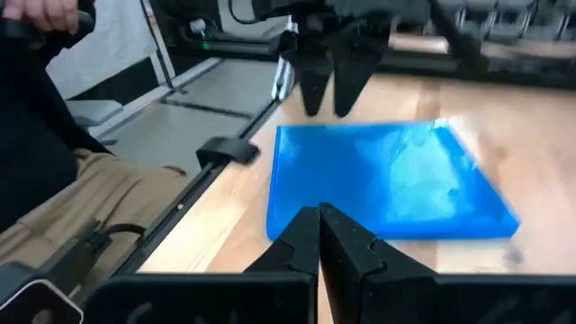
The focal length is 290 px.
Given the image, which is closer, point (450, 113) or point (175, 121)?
point (450, 113)

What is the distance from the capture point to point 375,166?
25.7cm

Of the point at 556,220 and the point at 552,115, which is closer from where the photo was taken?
the point at 556,220

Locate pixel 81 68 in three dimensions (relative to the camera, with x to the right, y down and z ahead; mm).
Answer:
(-1291, -586, 1778)

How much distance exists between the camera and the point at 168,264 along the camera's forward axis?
0.196 m

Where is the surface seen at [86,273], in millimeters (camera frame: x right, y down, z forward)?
(-128, 69, 182)

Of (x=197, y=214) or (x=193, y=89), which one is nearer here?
(x=197, y=214)

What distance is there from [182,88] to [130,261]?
251.4 centimetres

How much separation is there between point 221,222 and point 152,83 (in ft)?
7.985

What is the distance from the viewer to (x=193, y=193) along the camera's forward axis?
9.90 inches

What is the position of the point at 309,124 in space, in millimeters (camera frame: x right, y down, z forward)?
(22, -44, 330)

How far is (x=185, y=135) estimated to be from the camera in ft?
6.177

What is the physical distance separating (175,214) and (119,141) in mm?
1930

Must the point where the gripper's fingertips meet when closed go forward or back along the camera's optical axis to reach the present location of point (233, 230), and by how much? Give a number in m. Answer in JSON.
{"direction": "forward", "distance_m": 0.107}

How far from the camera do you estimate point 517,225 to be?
0.199 metres

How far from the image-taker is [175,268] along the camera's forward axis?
193 millimetres

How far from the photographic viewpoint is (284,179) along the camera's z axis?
0.253 meters

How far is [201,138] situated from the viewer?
1.844 m

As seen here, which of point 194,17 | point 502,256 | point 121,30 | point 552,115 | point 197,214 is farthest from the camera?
point 121,30

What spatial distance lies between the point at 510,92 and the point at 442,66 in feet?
0.294

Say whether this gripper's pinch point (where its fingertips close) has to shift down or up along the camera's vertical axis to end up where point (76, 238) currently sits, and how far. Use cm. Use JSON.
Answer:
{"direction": "down", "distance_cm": 2.7}

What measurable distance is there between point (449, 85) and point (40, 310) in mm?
457

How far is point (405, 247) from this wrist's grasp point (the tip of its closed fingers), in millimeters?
119

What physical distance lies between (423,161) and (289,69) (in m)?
0.212

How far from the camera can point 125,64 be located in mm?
2059

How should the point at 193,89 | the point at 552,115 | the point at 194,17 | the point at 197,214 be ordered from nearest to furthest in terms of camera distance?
the point at 197,214, the point at 552,115, the point at 194,17, the point at 193,89

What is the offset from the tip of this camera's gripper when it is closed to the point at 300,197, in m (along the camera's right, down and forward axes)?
(-0.002, 0.009, 0.126)
